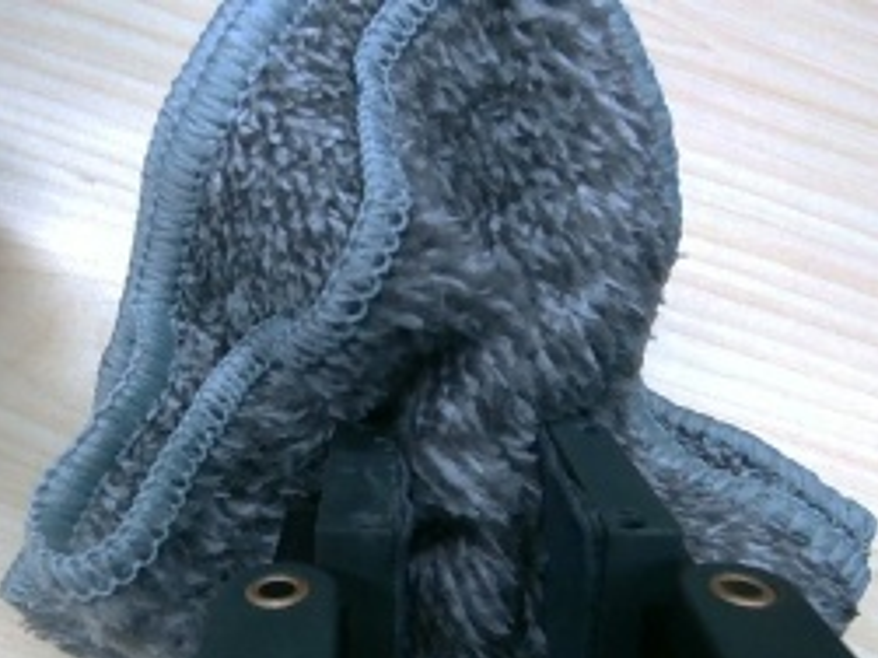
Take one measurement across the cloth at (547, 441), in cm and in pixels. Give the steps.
Physical span ≈ 12.5 cm
Opposite edges: (123, 299), (869, 550)
Span in the image = √((869 − 123)² + (550 − 299)²) = 787 px
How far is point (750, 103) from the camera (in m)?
0.25
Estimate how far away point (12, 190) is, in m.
0.21
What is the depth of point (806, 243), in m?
0.23
